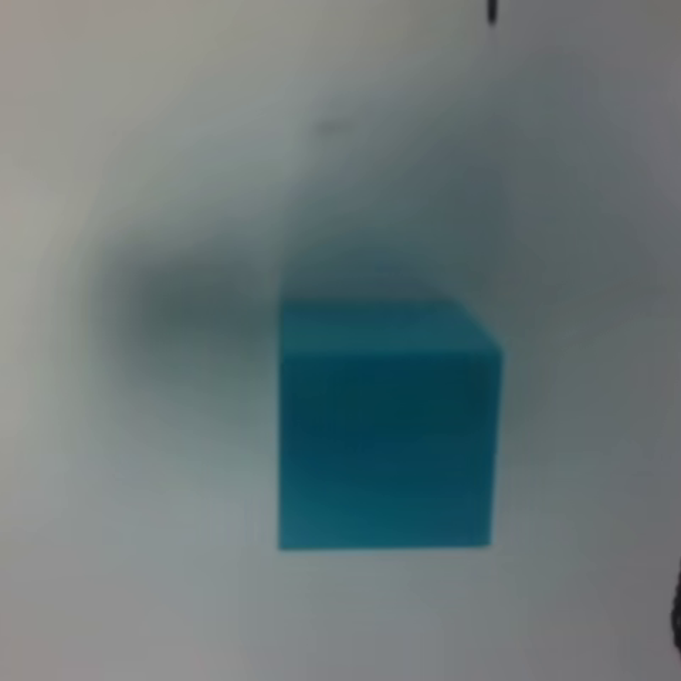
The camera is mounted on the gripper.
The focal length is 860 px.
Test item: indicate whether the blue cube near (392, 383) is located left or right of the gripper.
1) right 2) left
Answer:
1) right
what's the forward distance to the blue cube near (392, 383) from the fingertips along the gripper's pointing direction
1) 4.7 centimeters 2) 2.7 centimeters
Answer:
1) 4.7 centimeters
